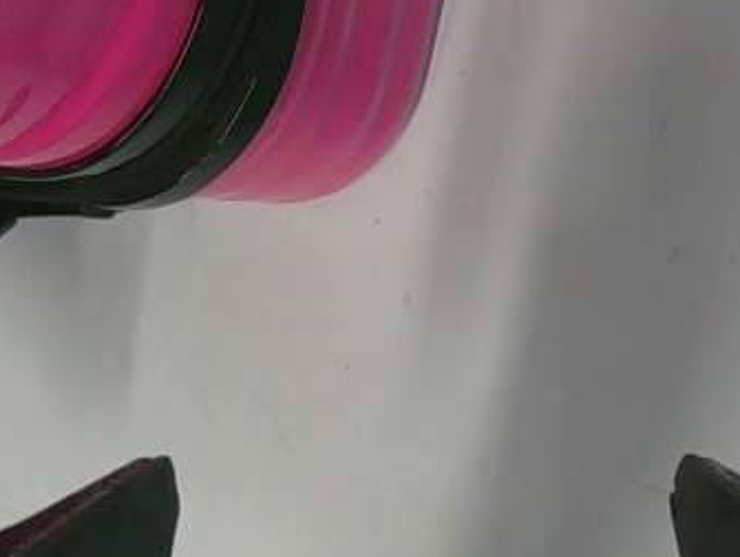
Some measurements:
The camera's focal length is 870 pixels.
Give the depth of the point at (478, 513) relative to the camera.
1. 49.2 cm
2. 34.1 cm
2.
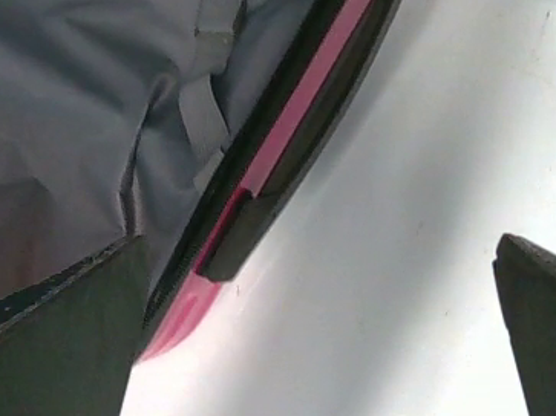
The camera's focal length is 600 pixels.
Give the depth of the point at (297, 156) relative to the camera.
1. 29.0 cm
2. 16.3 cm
1.
